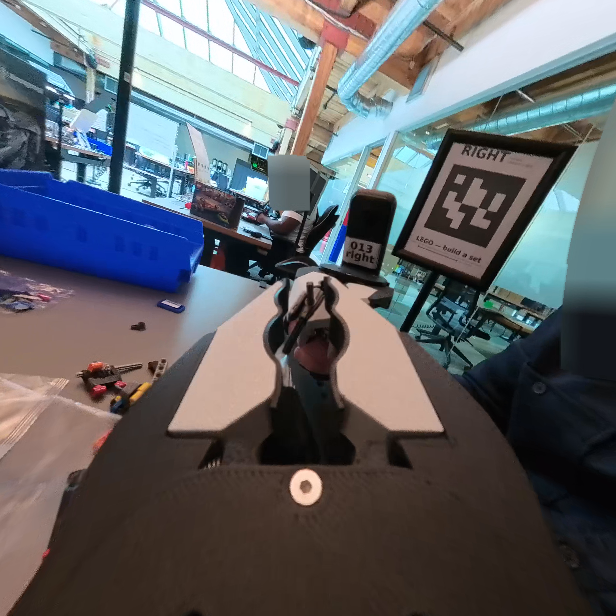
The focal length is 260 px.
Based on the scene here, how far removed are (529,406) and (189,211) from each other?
1765 millimetres

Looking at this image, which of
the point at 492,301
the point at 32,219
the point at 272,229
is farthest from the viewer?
the point at 492,301

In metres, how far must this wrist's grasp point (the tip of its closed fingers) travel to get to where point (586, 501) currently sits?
0.345

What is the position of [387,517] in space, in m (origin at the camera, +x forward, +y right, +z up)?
(0.045, 0.014, -0.037)

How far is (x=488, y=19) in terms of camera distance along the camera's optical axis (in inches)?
98.37

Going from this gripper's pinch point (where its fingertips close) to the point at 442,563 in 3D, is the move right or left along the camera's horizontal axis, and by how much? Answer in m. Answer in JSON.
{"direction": "right", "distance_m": 0.021}

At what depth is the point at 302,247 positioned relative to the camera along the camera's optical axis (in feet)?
6.917

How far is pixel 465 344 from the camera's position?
351.1cm

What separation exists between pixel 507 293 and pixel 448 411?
4.020 m

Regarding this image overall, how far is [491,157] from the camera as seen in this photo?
57.2 cm

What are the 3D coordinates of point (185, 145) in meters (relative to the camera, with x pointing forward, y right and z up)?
(4.799, -2.267, 3.012)

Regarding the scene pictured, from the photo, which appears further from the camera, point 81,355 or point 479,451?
point 81,355

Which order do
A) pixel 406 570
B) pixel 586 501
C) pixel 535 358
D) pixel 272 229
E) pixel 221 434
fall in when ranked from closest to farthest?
pixel 406 570 → pixel 221 434 → pixel 586 501 → pixel 535 358 → pixel 272 229

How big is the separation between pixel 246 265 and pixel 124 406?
2.013 meters

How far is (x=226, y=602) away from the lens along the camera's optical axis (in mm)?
37

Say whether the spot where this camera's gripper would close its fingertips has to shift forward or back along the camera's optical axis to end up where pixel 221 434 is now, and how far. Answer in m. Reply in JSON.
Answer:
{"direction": "back", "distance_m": 0.089}

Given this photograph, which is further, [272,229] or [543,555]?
[272,229]

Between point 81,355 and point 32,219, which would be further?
point 32,219

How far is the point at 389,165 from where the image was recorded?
13.385ft

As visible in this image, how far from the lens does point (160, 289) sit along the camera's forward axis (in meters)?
0.442

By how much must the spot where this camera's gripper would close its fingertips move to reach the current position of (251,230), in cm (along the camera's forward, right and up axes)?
(167.2, -40.2, 52.9)

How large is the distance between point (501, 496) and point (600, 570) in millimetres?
310

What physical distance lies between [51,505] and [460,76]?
402.2 cm

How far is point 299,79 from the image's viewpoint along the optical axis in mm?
4839

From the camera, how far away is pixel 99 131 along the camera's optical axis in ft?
12.358

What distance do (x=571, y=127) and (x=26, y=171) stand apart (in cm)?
453.8

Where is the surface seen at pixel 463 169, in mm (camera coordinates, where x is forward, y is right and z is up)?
(604, 362, 324)
